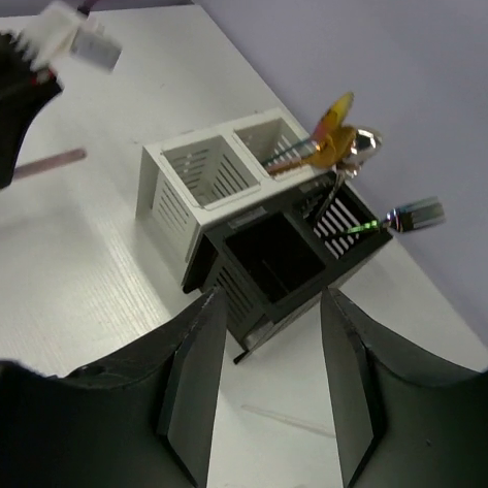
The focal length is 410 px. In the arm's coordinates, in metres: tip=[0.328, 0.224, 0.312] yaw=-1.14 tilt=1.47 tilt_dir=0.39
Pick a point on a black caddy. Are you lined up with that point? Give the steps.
Black caddy: at (286, 256)
Where the gripper would land if lowered straight down: (163, 432)
Gap right in the picture: about 0.094 m
Gap up in the picture: about 0.167 m
Picture right, in the arm's axes = (cos(yaw), sin(yaw)) = (cos(-1.14), sin(-1.14)) = (0.418, -0.909)
Picture up, in the arm's axes = (-sin(yaw), cos(yaw)) = (0.909, 0.418)
Move = gap right * picture right + gap up * picture up = 0.094 * (0.418, -0.909) + 0.167 * (0.909, 0.418) = (0.191, -0.016) m
New position = tip + move = (0.328, 0.224) + (0.191, -0.016) = (0.519, 0.208) m
Distance to move = sqrt(0.191^2 + (-0.016)^2) = 0.192 m
Lined up (within 0.02 m)? 0.192 >= 0.02, so no
